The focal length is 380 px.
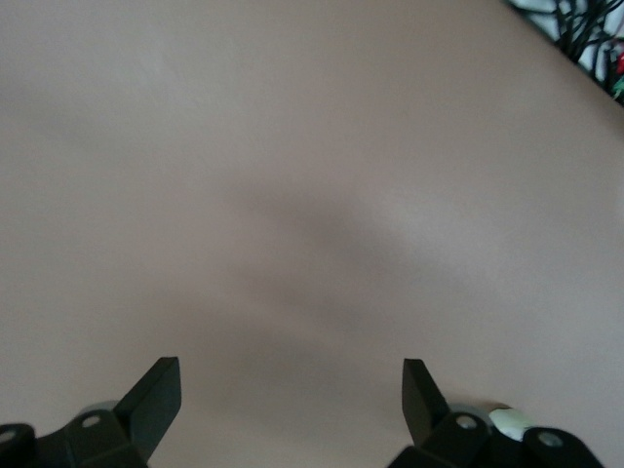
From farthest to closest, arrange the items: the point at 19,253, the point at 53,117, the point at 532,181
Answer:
1. the point at 532,181
2. the point at 19,253
3. the point at 53,117

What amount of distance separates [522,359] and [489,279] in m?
0.148

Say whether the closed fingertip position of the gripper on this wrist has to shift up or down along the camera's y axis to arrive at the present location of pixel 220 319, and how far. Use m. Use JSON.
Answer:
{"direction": "down", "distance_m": 0.037}

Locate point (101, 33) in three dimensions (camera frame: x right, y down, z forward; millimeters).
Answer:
(-209, -200, 366)

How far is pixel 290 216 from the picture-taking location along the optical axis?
1.455 feet

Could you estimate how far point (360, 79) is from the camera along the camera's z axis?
1.370ft

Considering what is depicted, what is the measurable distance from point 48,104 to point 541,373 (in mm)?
723

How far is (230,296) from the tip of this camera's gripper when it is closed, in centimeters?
30.6

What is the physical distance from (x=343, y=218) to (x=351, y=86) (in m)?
0.150

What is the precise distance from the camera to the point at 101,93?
0.379 meters

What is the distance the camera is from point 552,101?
46.2 cm

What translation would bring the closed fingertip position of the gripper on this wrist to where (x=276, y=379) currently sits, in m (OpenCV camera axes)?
(-0.040, 0.123, 0.330)

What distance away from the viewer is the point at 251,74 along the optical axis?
1.306 feet

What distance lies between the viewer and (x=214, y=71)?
0.391 metres

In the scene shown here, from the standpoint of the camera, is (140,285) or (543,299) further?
(543,299)

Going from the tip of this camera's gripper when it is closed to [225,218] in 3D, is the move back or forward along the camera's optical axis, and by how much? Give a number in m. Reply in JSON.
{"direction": "forward", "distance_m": 0.267}

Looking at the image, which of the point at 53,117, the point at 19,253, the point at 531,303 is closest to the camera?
the point at 53,117

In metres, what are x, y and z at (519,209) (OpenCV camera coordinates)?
(0.267, -0.038, 0.491)

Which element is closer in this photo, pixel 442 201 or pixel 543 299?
pixel 442 201

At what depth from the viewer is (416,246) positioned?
18.89 inches

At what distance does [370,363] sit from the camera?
0.512 metres

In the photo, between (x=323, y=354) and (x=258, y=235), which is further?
(x=323, y=354)

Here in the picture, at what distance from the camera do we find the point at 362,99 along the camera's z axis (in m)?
0.423

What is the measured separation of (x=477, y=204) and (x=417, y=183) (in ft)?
0.285

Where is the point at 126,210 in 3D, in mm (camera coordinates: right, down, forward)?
(-207, -31, 411)

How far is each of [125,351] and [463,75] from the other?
20.31 inches

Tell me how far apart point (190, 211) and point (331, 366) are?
0.270 metres
